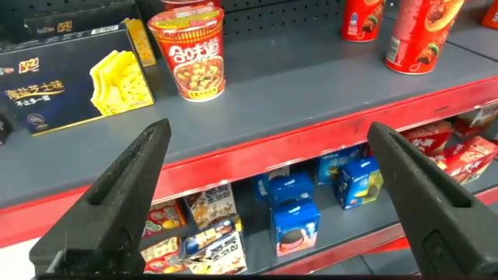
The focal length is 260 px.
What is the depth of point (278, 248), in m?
0.566
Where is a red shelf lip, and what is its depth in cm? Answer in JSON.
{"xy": [191, 175], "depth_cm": 28.5}
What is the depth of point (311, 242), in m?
0.590
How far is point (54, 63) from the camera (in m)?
0.286
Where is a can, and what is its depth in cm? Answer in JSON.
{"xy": [428, 15], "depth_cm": 32.7}
